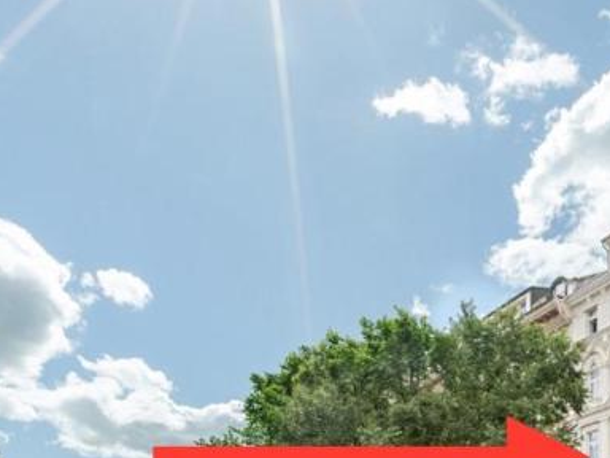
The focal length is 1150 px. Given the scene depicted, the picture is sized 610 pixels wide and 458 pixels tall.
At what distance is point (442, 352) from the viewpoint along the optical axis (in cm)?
3569

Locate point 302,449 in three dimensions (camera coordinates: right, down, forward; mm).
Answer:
(-38, 6538, 34540)

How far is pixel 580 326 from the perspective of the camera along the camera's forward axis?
184 feet

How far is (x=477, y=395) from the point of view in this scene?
110 feet

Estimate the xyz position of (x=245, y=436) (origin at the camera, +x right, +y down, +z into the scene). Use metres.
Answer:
(-2.34, 8.40, 47.43)

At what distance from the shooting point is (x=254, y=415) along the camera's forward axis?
172 ft

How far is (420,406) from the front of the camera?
3321 centimetres

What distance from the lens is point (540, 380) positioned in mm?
34291

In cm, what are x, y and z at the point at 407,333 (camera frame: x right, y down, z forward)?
(332, 337, 3720)

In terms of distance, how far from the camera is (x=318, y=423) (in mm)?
35303

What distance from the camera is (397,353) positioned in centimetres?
3648

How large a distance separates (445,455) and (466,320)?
197 inches

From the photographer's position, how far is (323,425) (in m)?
35.2

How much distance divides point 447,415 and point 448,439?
68 cm
